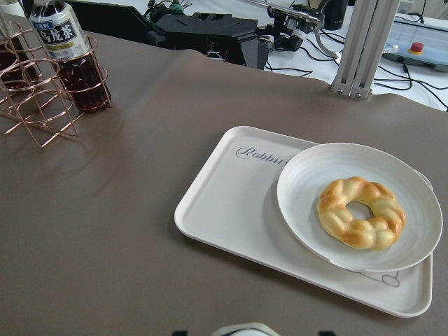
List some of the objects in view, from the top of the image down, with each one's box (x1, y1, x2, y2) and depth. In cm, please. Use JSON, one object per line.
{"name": "dark sauce bottle", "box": [29, 0, 110, 112], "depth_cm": 46.2}
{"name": "red emergency stop button", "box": [410, 42, 424, 55], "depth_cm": 82.6}
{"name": "white tray", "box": [174, 126, 432, 317], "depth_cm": 43.9}
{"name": "white plate", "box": [277, 144, 442, 272], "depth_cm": 45.4}
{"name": "braided bread ring", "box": [317, 176, 406, 251], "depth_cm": 37.0}

